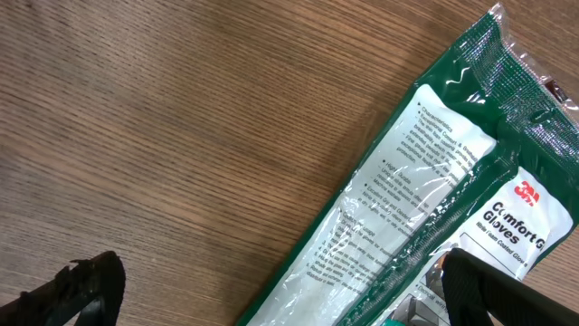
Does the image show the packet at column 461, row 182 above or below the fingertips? above
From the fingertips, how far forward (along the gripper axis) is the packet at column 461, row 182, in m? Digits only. 0.064
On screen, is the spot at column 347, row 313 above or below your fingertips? below
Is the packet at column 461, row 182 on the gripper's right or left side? right
